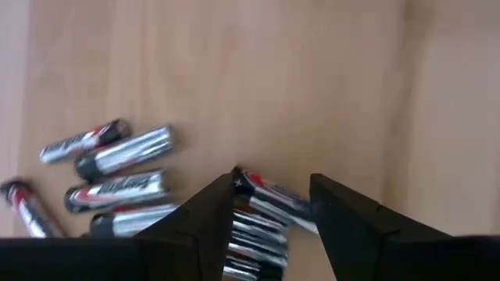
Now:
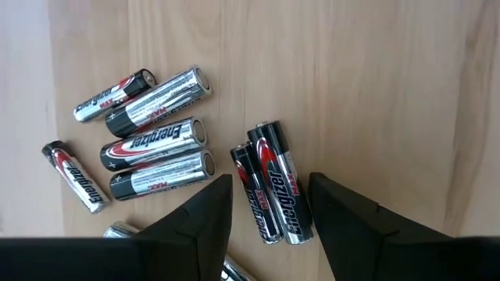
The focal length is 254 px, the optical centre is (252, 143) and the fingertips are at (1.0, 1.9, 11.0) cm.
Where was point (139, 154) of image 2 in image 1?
[106, 200]
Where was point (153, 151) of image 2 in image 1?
[120, 198]
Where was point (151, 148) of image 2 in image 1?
[118, 195]
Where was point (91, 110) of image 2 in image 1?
[60, 153]
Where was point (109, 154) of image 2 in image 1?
[75, 197]
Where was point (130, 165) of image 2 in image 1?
[95, 209]
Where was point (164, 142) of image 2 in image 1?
[132, 191]
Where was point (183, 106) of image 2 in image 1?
[153, 158]
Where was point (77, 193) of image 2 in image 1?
[31, 233]
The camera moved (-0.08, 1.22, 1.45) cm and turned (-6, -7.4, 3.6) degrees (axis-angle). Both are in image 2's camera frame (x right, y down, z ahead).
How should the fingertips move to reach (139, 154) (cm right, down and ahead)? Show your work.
Match in image 1: (106, 200)
Lens distortion: small
With the camera's turn undone = (106, 200) rotated by (6, 7.4, -3.6) degrees = (152, 177)
Parallax in y = 177 - 154 = 23 px
Pixels from centre = 177 - 143 = 34 px
Depth = (focal length · move down - pixels from centre · move ahead) / parallax = (254 · 1.22 - 34 · 1.45) / 23 = (309.88 - 49.3) / 23 = 260.58 / 23 = 11.3 cm
Right of the camera = (x - centre x) · depth / focal length = (139 - 252) · 11.3 / 254 = -5.0 cm
Down from the camera = (y - centre y) · depth / focal length = (154 - 143) · 11.3 / 254 = 0.5 cm
From the fingertips = (right, down, depth) - fingertips = (-5.0, 0.5, 11.3) - (1.0, 1.9, 11.0) = (-6.0, -1.4, 0.3) cm
If I closed now, would that point be between the fingertips? no
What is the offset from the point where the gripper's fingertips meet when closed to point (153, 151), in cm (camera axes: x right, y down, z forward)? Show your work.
Match in image 1: (120, 198)
Lens distortion: small
With the camera's turn undone = (120, 198) rotated by (6, 7.4, -3.6) degrees = (164, 175)
Parallax in y = 175 - 151 = 24 px
Pixels from centre = 175 - 143 = 32 px
Depth = (focal length · move down - pixels from centre · move ahead) / parallax = (254 · 1.22 - 32 · 1.45) / 24 = (309.88 - 46.4) / 24 = 263.48 / 24 = 11.0 cm
Right of the camera = (x - centre x) · depth / focal length = (153 - 252) · 11.0 / 254 = -4.3 cm
Down from the camera = (y - centre y) · depth / focal length = (151 - 143) · 11.0 / 254 = 0.3 cm
From the fingertips = (right, down, depth) - fingertips = (-4.3, 0.3, 11.0) - (1.0, 1.9, 11.0) = (-5.3, -1.6, 0.0) cm
If I closed now, would that point be between the fingertips? no
